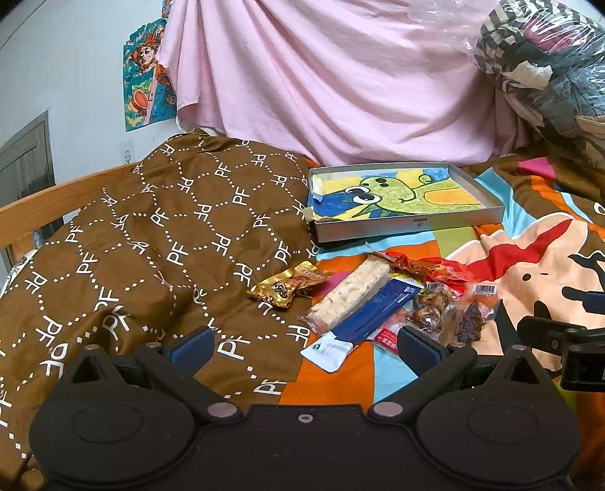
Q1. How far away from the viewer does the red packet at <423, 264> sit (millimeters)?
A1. Approximately 373 mm

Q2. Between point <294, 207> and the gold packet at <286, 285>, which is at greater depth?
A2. Point <294, 207>

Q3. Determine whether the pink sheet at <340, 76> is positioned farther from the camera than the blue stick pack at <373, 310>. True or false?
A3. True

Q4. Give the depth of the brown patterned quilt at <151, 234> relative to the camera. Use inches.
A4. Approximately 14.1 in

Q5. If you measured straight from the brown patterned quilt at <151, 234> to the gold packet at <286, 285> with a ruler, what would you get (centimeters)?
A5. Approximately 20.6 cm

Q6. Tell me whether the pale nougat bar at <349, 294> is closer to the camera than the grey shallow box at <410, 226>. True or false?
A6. True

